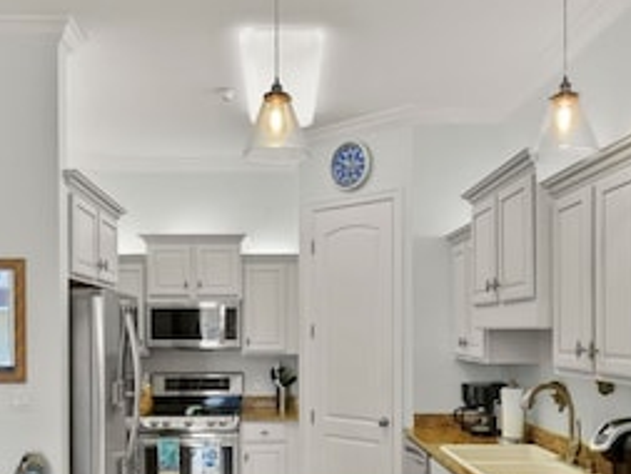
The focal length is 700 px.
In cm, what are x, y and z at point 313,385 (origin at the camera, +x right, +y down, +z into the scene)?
(-2, 103, 470)

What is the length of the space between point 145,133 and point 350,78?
1740 millimetres

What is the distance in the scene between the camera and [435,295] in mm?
4388

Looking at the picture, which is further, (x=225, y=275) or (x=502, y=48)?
(x=225, y=275)

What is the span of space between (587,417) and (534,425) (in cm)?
62

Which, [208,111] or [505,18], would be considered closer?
[505,18]

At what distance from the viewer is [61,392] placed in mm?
3057

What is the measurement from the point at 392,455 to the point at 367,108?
2.17 metres

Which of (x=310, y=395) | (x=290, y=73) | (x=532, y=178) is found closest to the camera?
(x=532, y=178)

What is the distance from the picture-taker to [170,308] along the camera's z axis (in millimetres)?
5297

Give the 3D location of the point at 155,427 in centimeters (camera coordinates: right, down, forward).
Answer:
(-117, 140, 492)

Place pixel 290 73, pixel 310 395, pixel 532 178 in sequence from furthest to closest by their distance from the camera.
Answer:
1. pixel 310 395
2. pixel 290 73
3. pixel 532 178

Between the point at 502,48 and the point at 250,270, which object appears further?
the point at 250,270

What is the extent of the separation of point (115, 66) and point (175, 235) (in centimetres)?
175

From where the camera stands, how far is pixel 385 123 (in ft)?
15.1

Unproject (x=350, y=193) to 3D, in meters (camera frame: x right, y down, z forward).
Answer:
(0.23, -0.27, 4.75)

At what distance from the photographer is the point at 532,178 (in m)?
3.10

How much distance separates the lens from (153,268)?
17.4ft

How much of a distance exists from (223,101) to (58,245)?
1.60 m

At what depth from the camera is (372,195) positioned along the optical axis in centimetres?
463

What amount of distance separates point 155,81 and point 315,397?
227 cm

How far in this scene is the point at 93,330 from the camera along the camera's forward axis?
3237 mm

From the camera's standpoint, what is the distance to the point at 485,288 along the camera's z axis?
3.55 metres
